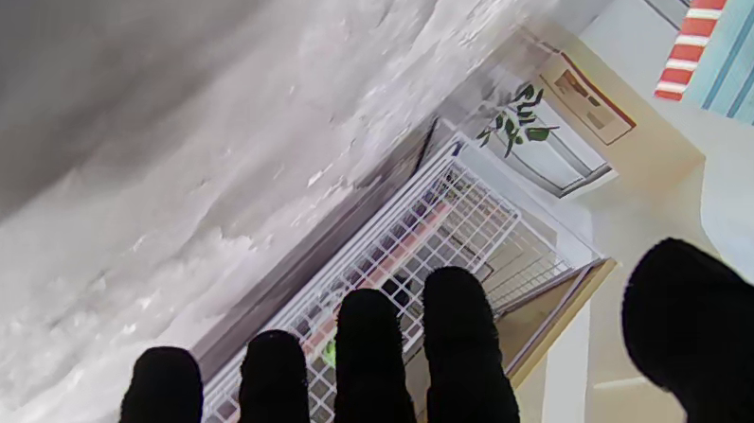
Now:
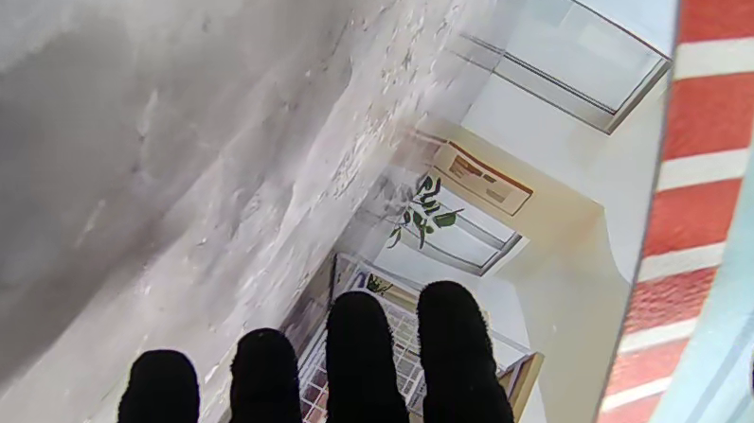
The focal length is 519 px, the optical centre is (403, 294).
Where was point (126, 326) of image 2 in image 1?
[285, 64]
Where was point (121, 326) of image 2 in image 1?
[283, 60]
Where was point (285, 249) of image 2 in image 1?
[406, 77]
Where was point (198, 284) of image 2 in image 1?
[341, 61]
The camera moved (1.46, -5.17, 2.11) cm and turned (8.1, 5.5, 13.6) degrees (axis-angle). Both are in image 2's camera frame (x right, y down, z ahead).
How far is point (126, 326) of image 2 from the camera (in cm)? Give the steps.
In image 1: (285, 64)
Lens distortion: small
Corrected for the turn = (285, 64) rotated by (-8.1, -5.5, -13.6) degrees = (197, 180)
Shift in y = 180 - 326 = -146 px
Pixels from centre = 180 - 294 = -114 px
Depth = (focal length * move down - pixels from centre * move ahead) / shift = (519 * (-5.17) - (-114) * 2.11) / (-146) = (-2683.23 - (-240.54)) / (-146) = -2442.69 / (-146) = 16.7 cm
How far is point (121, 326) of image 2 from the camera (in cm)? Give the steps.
In image 1: (283, 60)
Lens distortion: small
Corrected for the turn = (283, 60) rotated by (-8.1, -5.5, -13.6) degrees = (194, 176)
Shift in y = 176 - 326 = -150 px
Pixels from centre = 176 - 294 = -118 px
Depth = (focal length * move down - pixels from centre * move ahead) / shift = (519 * (-5.17) - (-118) * 2.11) / (-150) = (-2683.23 - (-248.98)) / (-150) = -2434.25 / (-150) = 16.2 cm
